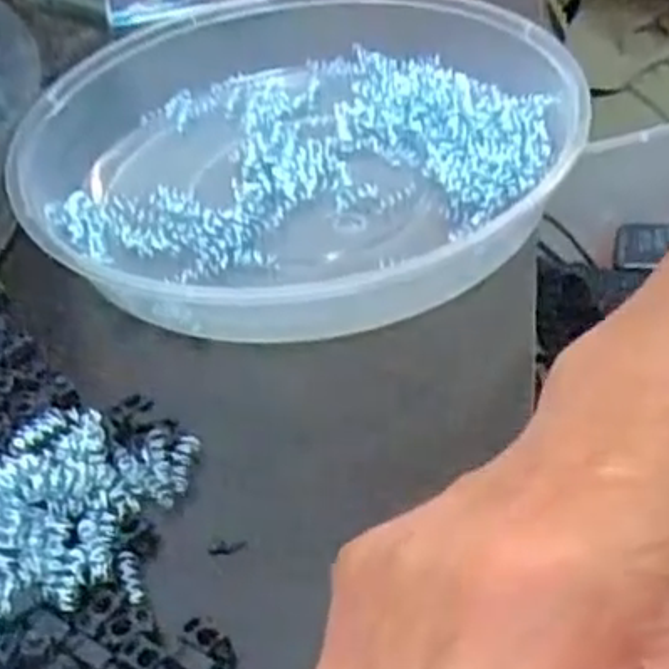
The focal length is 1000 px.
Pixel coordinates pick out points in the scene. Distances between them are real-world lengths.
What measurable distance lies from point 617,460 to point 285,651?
137 millimetres

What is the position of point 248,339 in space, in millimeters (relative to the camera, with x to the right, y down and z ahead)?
(-31, 2, 374)

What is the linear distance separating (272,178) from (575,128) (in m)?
0.132

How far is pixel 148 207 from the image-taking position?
44.1 centimetres

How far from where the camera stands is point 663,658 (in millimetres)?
157

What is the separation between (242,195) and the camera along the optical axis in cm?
43.6

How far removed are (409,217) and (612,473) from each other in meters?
0.253

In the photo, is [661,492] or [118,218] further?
[118,218]

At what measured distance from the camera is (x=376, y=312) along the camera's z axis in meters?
0.372

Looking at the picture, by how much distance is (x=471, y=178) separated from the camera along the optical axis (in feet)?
1.384

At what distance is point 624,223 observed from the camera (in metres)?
0.738

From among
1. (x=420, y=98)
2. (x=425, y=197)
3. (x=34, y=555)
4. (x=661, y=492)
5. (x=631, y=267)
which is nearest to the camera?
(x=661, y=492)

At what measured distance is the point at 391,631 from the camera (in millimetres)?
169

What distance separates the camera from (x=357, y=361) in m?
0.362

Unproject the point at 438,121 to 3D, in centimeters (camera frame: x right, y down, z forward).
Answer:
(4.7, -9.5, 45.6)

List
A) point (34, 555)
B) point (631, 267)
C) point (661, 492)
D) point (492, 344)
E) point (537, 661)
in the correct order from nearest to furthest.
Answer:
point (537, 661), point (661, 492), point (34, 555), point (492, 344), point (631, 267)

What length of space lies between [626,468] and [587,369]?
44 millimetres

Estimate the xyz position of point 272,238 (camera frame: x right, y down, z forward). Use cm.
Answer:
(-2.5, -3.8, 41.4)

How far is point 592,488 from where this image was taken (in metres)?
0.172

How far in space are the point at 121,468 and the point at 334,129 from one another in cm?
20.8

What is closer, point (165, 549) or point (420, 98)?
point (165, 549)

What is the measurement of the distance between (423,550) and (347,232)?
26.3 cm

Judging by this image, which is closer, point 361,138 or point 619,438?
point 619,438
